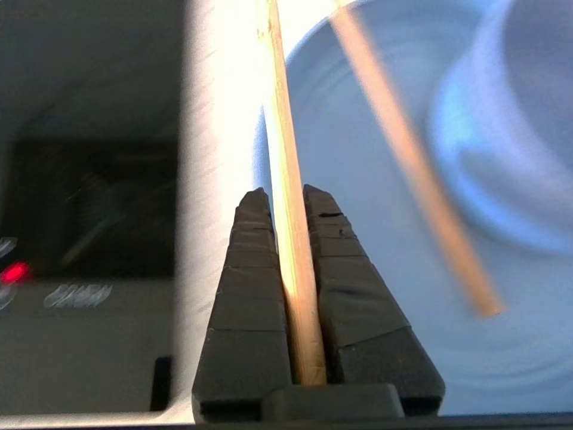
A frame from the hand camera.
the spot at pixel [105, 43] distance to camera ... 180 mm.
d(the spot at pixel [105, 43], the spot at pixel [39, 407]) ... 159 mm.
true distance the spot at pixel [126, 36] to the spot at pixel [135, 54] ... 9 mm.
the spot at pixel [159, 58] rearward offset from the spot at pixel [39, 407] ... 50 mm.
direct distance the spot at pixel [106, 407]–the spot at pixel [130, 34] ... 162 mm.
proximity winner the spot at pixel [126, 36] vs the spot at pixel [106, 407] ... The spot at pixel [106, 407].
